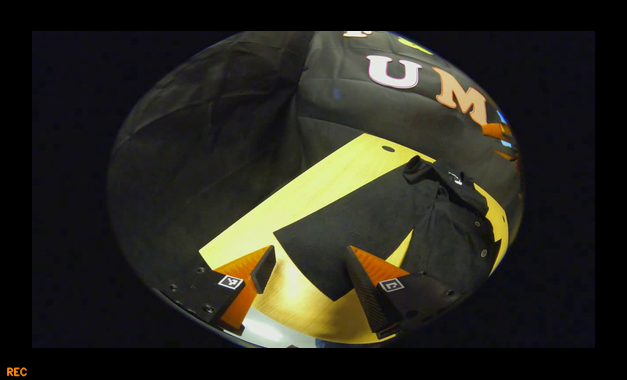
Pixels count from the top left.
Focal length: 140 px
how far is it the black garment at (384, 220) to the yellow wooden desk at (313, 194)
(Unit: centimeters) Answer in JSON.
{"estimate_cm": 12.4}

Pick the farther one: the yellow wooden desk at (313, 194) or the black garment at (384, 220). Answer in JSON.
{"estimate": "yellow wooden desk"}

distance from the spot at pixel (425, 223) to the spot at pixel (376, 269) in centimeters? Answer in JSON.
{"estimate_cm": 16.0}

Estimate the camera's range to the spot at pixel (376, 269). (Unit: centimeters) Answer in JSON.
{"estimate_cm": 8.7}

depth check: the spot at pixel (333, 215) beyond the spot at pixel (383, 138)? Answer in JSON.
{"estimate": false}

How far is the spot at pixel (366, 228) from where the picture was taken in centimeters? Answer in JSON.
{"estimate_cm": 17.7}

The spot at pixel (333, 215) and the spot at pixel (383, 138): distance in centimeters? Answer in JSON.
{"estimate_cm": 61.9}

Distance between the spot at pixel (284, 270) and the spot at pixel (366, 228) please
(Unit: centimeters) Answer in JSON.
{"estimate_cm": 12.3}

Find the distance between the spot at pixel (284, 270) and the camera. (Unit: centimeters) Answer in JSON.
{"estimate_cm": 13.4}

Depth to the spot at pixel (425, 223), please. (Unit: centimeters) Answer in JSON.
{"estimate_cm": 17.1}

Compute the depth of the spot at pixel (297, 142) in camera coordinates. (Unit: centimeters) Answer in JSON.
{"estimate_cm": 88.5}

